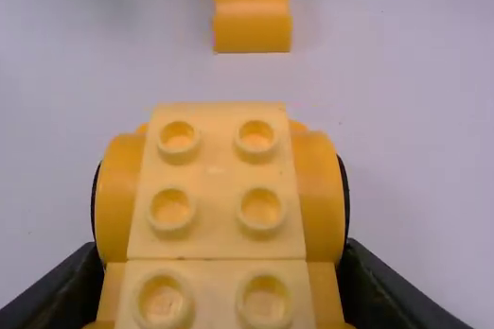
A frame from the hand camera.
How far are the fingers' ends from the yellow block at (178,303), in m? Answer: approximately 0.034 meters
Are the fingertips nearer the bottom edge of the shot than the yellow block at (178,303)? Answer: no
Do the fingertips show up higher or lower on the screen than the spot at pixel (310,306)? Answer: higher
